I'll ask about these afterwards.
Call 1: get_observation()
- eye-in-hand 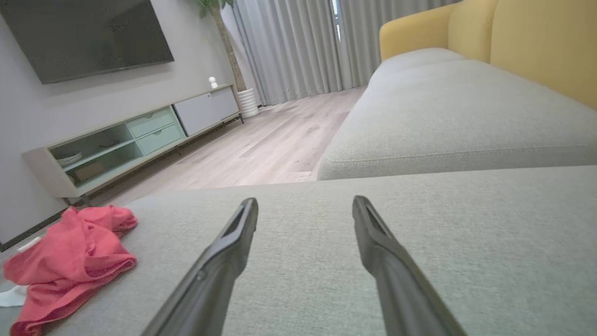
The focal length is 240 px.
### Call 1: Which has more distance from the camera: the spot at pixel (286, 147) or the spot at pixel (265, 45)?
the spot at pixel (265, 45)

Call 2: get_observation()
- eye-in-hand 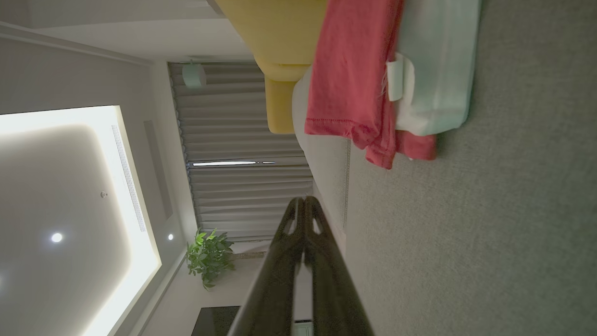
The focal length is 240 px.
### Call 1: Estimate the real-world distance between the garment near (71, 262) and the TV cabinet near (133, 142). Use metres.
approx. 1.97 meters

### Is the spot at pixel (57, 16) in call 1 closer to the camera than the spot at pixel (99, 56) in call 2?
yes

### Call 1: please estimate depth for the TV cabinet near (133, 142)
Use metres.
approx. 1.88 meters

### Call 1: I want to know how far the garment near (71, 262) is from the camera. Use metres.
approx. 0.25 meters

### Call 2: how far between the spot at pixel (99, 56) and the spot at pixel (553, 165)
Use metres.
approx. 3.37 meters

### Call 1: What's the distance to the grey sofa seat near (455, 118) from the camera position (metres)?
approx. 0.48 meters

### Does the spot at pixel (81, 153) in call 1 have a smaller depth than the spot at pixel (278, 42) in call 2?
no

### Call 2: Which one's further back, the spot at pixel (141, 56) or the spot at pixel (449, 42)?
the spot at pixel (141, 56)

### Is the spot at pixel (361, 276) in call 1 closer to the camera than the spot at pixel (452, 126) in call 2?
no

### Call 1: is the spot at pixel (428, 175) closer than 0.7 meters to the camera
yes

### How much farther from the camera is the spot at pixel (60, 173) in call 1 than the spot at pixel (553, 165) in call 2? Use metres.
1.40 meters

